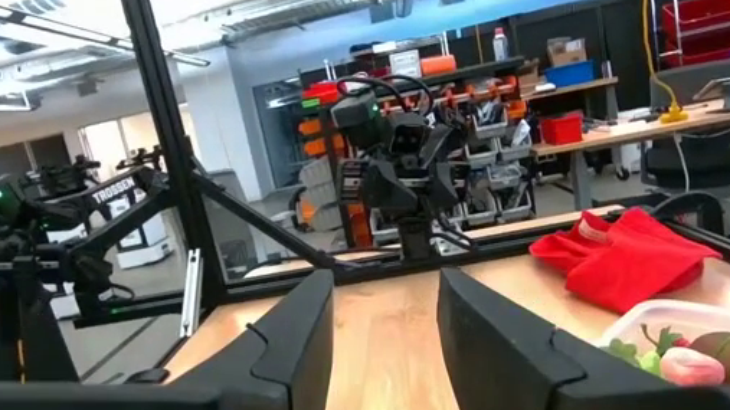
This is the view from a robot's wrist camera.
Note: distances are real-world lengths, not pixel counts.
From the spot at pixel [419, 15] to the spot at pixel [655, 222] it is 17 feet.
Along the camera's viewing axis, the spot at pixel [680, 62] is 16 feet out.
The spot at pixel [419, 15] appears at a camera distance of 18 feet.
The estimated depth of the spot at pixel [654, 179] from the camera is 10 feet.
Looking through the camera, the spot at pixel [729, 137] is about 9 feet away.
